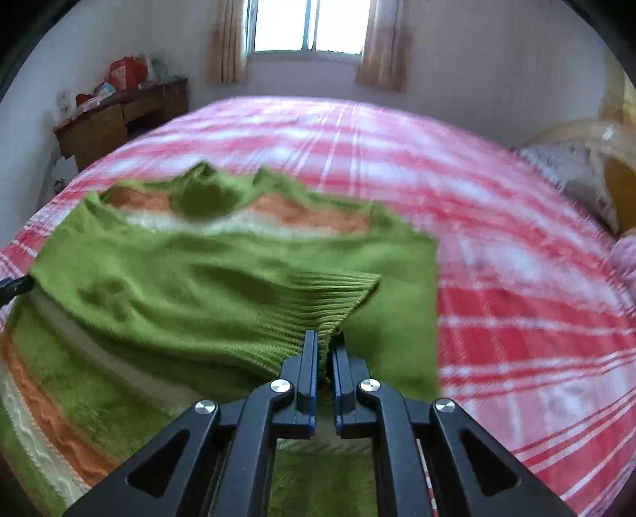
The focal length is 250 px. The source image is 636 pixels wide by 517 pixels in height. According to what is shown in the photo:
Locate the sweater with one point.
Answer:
(167, 262)

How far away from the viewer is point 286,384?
0.076 m

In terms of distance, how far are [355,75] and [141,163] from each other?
1831 mm

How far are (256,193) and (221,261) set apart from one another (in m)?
0.110

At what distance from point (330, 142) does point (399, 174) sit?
16.3cm

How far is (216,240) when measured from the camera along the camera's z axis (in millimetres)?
173

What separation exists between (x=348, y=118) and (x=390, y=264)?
65.5 centimetres

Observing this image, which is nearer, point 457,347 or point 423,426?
point 423,426

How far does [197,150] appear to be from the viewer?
374 mm

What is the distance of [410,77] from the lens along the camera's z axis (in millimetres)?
1340

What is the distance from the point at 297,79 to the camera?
1.507m

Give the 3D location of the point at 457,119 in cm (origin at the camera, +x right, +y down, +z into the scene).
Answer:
(112.5, -127.4, 147.5)

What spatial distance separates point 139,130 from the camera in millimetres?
1314

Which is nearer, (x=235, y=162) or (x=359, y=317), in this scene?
(x=359, y=317)

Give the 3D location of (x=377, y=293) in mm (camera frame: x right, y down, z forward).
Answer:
(37, 12, 154)

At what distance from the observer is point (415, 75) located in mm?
1319

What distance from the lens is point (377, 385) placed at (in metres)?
0.077

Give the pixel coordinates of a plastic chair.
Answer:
(589, 131)

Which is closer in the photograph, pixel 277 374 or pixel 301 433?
pixel 301 433
